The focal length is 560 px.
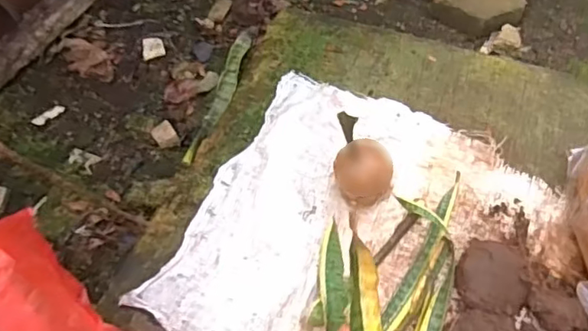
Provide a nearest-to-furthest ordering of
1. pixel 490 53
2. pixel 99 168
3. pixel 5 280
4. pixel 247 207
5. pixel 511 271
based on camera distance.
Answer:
pixel 5 280, pixel 511 271, pixel 247 207, pixel 99 168, pixel 490 53

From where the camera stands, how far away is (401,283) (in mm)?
811

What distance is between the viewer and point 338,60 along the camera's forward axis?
1062mm

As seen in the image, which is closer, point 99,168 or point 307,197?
point 307,197

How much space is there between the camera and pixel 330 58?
106.8 centimetres

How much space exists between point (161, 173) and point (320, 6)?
50.0cm

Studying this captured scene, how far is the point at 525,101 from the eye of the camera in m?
0.975

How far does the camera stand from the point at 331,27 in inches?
44.01

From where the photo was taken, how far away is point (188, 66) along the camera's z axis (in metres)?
1.101

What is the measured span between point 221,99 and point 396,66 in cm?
33.0

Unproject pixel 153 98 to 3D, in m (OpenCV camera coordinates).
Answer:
(-0.250, -0.125, 1.072)

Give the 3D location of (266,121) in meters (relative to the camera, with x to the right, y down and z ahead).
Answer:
(-0.044, -0.075, 0.964)

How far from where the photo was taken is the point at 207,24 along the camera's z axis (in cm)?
118.0

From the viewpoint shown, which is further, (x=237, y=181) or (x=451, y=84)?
(x=451, y=84)

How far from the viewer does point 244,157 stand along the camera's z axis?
3.065 feet

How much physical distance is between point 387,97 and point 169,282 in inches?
18.45

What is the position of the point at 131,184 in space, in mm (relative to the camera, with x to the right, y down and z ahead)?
(-253, 27, 959)

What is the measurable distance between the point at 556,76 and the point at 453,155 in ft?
0.968

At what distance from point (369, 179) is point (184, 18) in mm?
584

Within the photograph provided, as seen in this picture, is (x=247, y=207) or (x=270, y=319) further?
(x=247, y=207)

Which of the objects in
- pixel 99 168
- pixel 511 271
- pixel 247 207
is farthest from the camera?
pixel 99 168

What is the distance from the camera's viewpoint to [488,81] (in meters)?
1.008

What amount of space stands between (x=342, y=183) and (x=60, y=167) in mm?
469
